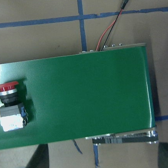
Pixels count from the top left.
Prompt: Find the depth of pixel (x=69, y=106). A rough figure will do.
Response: Approximately 32 cm

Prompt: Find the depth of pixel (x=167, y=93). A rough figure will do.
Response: Approximately 40 cm

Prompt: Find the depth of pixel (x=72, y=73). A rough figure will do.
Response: Approximately 32 cm

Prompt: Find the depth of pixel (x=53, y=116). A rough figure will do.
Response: Approximately 32 cm

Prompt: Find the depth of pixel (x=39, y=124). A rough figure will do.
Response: Approximately 32 cm

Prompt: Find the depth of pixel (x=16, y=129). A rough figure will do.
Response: Approximately 32 cm

